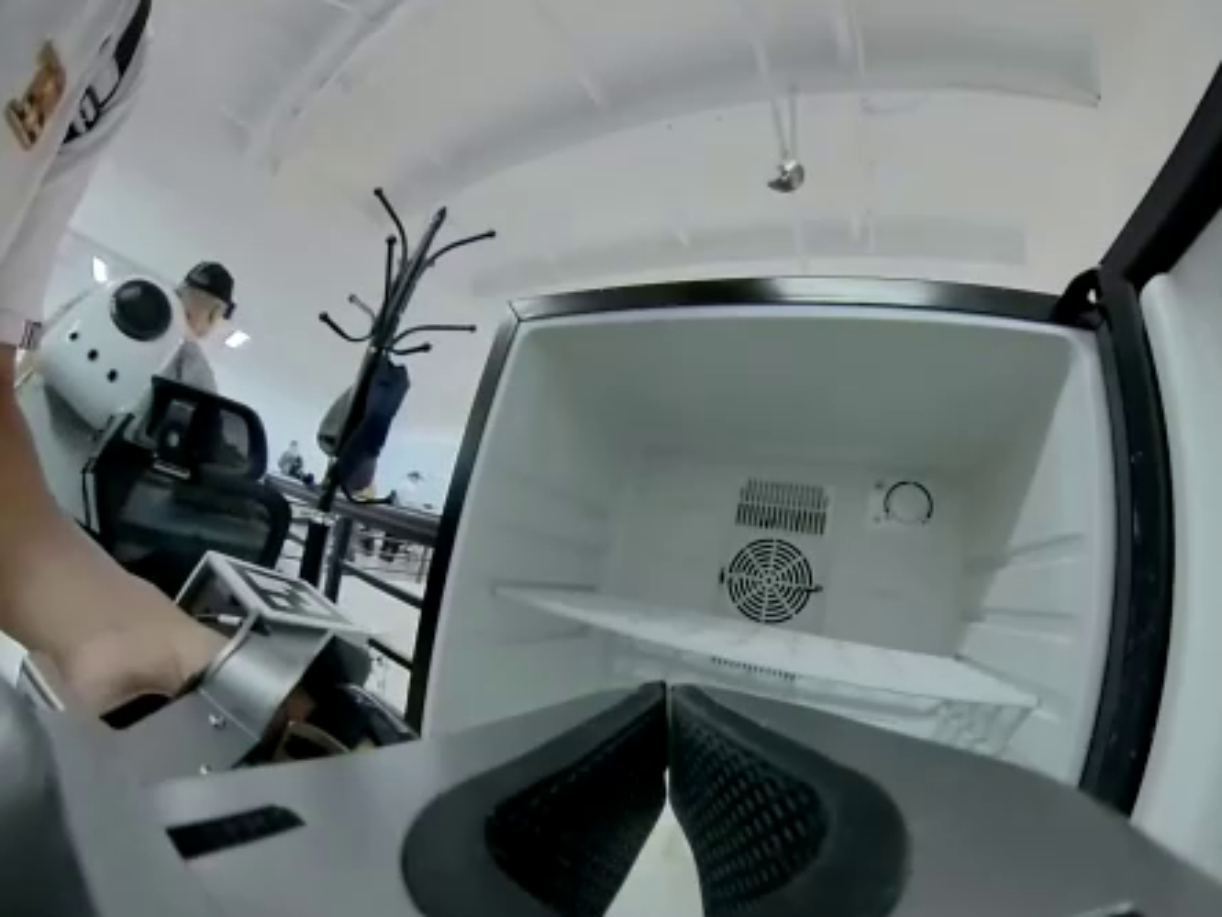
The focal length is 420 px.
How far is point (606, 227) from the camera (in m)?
3.225
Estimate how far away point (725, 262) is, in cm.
339.3
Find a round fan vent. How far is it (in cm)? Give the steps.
Location: (766, 579)
Edges: (740, 550), (800, 611)
Size in the image = √((800 - 740)² + (611 - 550)²) = 86 px
Physical size ≈ 8.6 cm
Distance from the camera = focal length · physical size / size in the image = 420 · 8.6 / 86 = 42.0 cm
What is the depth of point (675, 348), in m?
0.333
